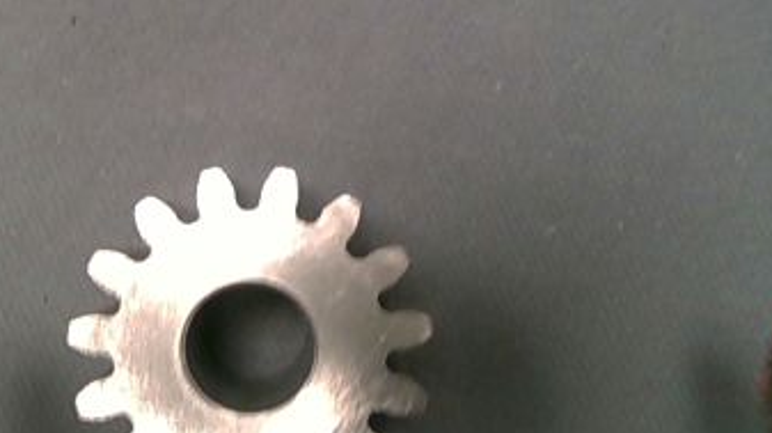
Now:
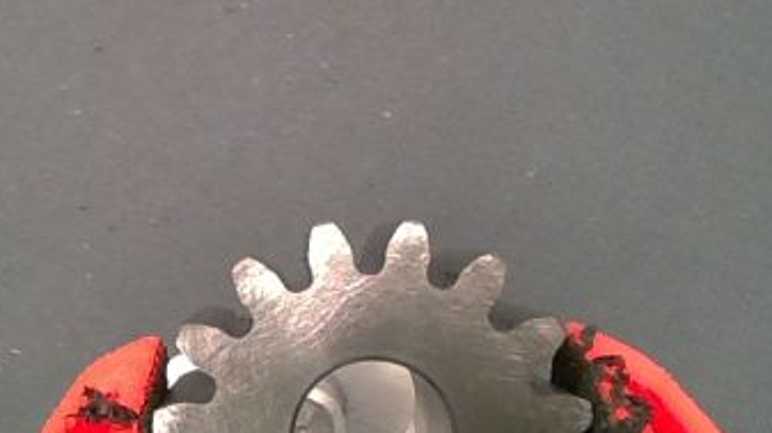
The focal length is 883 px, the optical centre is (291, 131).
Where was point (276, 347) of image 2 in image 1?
moved
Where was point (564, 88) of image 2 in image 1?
out of view
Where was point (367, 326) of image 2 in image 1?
moved
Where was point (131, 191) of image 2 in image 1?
out of view
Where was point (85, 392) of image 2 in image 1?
on the gripper
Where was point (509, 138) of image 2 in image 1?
out of view
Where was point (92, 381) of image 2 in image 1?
on the gripper
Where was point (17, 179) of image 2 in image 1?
out of view
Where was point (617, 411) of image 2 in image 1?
on the gripper
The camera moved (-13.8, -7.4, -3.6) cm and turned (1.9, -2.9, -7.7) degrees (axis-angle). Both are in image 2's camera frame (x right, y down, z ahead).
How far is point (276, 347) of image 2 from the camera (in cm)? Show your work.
In image 1: it moved, so can't triangulate
Estimated depth ≈ 8.1 cm
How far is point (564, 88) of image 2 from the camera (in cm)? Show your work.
In image 1: out of view, so can't triangulate
Estimated depth ≈ 18.0 cm
